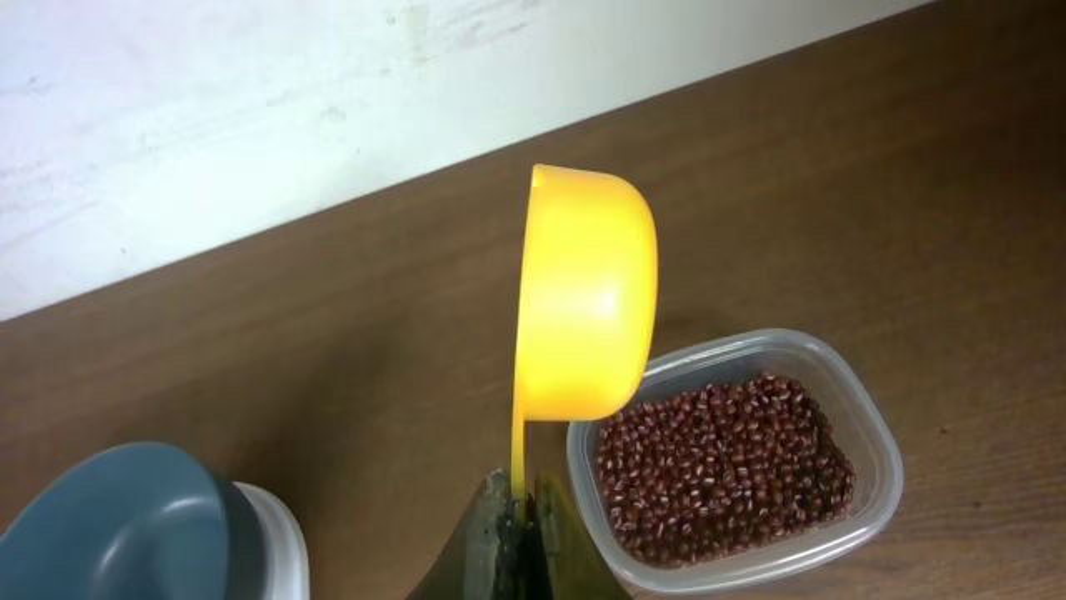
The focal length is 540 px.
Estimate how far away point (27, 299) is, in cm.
56.5
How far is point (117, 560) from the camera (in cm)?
35.8
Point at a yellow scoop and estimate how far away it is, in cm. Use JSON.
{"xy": [590, 259], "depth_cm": 9.4}
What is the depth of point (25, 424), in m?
0.502
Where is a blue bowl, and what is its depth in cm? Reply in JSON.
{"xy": [139, 532], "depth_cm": 36.3}
